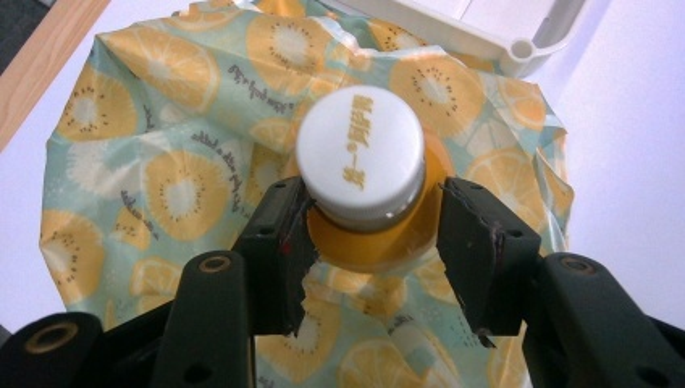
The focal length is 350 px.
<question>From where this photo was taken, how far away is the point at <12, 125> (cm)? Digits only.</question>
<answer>31</answer>
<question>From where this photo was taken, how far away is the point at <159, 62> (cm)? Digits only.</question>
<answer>16</answer>
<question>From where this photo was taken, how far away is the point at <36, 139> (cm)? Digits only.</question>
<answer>29</answer>
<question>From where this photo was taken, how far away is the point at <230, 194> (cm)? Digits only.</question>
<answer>20</answer>
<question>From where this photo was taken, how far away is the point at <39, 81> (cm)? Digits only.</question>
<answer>32</answer>
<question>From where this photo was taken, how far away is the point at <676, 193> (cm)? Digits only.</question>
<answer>23</answer>
